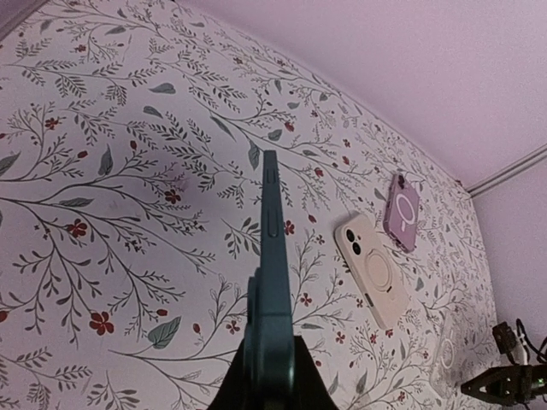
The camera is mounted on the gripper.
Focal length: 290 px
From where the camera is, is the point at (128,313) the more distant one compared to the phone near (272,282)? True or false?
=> True.
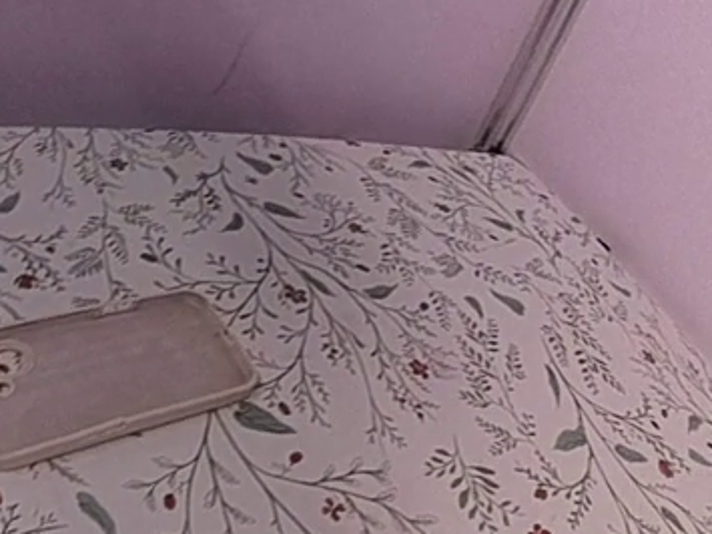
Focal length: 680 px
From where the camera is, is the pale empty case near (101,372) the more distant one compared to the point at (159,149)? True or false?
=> False.
